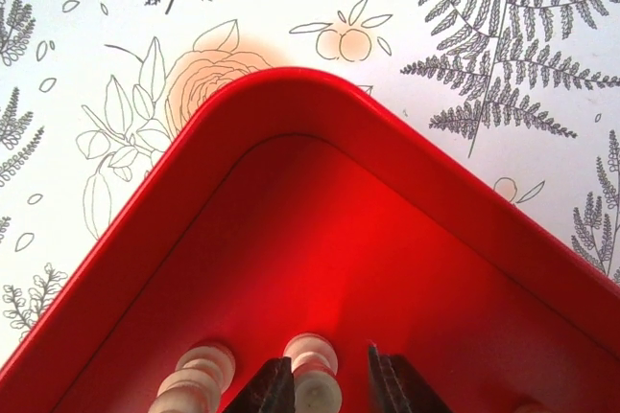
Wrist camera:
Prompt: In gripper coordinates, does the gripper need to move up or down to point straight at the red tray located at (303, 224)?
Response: up

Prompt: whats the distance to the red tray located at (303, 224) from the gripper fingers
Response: 0.047 m

